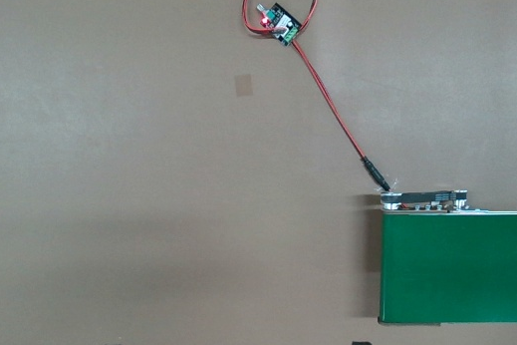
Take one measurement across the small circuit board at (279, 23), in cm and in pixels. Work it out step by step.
True size ≈ 6.5 cm
Edges: (259, 5), (294, 36)
Apparent size = sqrt((294 - 259)^2 + (36 - 5)^2) = 47 px
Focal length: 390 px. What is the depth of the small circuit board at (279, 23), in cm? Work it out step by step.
Distance from the camera = focal length * true size / apparent size = 390 * 6.5 / 47 = 53.9 cm
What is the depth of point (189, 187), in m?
0.575
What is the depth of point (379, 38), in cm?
53.3
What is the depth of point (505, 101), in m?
0.538
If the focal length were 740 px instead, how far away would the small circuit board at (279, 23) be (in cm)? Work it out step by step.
Distance from the camera = focal length * true size / apparent size = 740 * 6.5 / 47 = 102.3 cm
